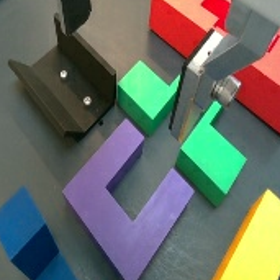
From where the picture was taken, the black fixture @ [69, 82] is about 34.9 centimetres away.
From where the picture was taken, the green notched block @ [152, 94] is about 32.6 centimetres away.
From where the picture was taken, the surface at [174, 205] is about 27.3 centimetres away.
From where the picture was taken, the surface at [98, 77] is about 33.3 centimetres away.
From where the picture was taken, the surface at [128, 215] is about 29.4 centimetres away.
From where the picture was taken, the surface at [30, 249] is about 18.4 centimetres away.
